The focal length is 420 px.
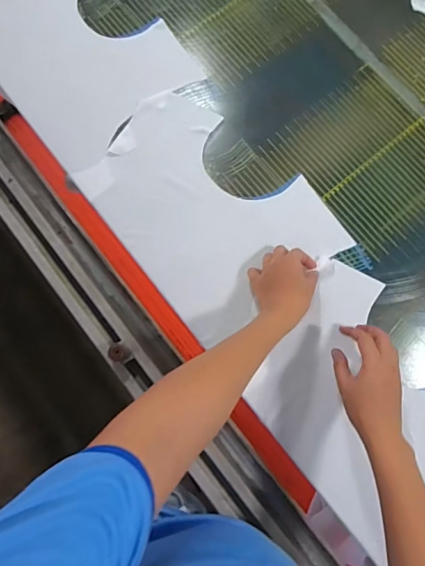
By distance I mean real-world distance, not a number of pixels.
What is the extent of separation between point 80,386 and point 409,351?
1248 millimetres

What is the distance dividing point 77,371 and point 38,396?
147mm

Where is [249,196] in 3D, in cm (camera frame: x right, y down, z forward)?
(6.5, -14.7, 69.9)

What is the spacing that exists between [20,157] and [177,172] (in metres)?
0.272

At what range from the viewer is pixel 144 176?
72.0 centimetres

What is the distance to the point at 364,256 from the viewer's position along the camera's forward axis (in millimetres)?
667

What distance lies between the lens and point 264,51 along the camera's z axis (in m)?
0.741

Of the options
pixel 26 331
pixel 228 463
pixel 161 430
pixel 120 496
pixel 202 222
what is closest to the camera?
pixel 120 496

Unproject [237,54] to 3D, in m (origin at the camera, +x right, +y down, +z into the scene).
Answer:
(0.048, -0.416, 0.744)

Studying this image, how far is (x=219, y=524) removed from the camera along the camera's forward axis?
0.502m

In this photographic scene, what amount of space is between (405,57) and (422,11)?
10.6cm

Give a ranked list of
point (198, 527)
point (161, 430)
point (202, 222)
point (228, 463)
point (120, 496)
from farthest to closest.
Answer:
1. point (202, 222)
2. point (228, 463)
3. point (198, 527)
4. point (161, 430)
5. point (120, 496)

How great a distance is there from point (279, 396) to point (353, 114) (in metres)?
0.497

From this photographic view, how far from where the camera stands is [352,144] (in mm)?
705

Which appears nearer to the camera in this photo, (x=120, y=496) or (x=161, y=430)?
(x=120, y=496)

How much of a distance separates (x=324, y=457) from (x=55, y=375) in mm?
1190

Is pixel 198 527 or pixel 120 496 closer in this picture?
pixel 120 496

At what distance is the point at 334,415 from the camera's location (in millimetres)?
627

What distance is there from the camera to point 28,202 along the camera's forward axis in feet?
2.311

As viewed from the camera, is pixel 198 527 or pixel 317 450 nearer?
pixel 198 527

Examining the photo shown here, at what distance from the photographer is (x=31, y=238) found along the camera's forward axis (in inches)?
27.14

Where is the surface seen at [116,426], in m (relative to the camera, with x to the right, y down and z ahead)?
(-0.082, 0.124, 0.385)

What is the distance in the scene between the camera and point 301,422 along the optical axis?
2.069 feet
